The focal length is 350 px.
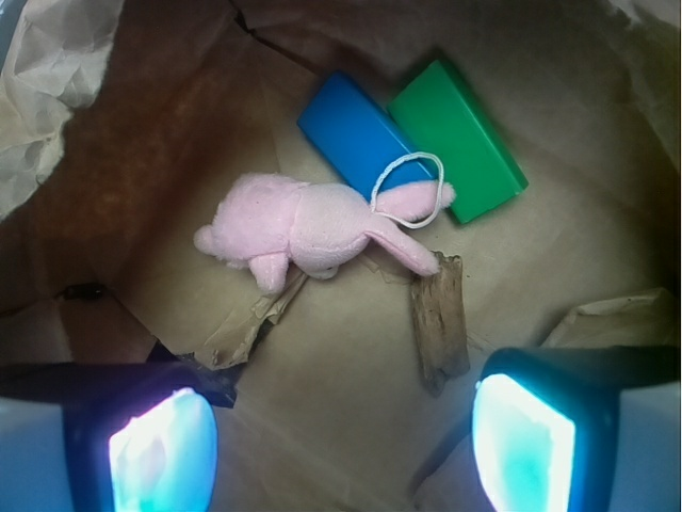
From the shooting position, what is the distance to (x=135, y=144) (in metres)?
0.152

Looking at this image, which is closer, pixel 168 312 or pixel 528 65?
pixel 528 65

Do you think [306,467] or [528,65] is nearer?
[528,65]

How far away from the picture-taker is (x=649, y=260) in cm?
14.2

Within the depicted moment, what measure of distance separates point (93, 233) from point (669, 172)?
9.31 inches

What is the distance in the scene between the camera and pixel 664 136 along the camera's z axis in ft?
0.350

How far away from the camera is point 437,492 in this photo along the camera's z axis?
160 mm

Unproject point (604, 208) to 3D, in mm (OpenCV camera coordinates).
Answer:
(122, -23, 145)

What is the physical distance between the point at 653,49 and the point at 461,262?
98mm

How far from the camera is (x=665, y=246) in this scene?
13.9 cm

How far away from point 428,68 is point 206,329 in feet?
0.504

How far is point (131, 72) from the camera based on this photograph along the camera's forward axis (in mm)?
123

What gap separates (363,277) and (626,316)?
0.113 metres

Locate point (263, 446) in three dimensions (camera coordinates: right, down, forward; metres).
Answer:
(-0.031, 0.095, 0.177)

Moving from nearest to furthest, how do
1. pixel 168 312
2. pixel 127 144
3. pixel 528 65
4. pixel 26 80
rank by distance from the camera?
1. pixel 26 80
2. pixel 528 65
3. pixel 127 144
4. pixel 168 312

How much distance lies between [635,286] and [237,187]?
0.585 ft

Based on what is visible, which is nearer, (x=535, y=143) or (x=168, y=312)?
(x=535, y=143)

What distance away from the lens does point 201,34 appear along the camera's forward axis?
0.135 m

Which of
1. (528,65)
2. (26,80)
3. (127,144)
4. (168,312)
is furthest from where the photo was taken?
(168,312)

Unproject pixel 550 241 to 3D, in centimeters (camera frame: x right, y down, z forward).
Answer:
(10.1, -0.9, 15.2)

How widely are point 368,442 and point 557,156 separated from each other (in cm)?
15.6

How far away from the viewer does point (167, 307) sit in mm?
179

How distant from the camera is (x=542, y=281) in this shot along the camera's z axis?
0.505 feet
